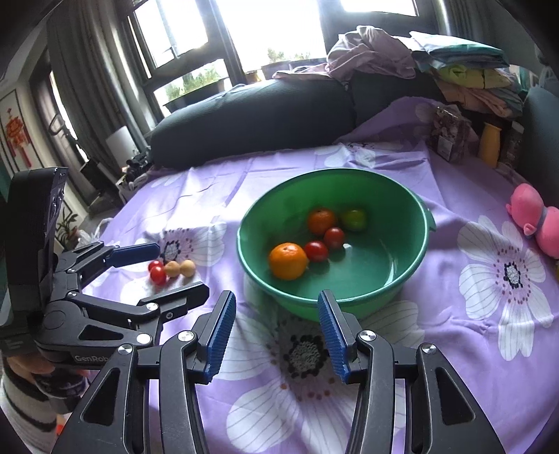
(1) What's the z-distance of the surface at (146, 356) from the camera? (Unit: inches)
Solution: 2.5 in
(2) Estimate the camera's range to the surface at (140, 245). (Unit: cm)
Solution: 18.1 cm
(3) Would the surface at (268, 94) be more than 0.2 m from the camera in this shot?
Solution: yes
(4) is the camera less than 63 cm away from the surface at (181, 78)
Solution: no
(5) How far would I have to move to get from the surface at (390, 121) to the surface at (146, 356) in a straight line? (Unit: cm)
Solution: 60.3 cm
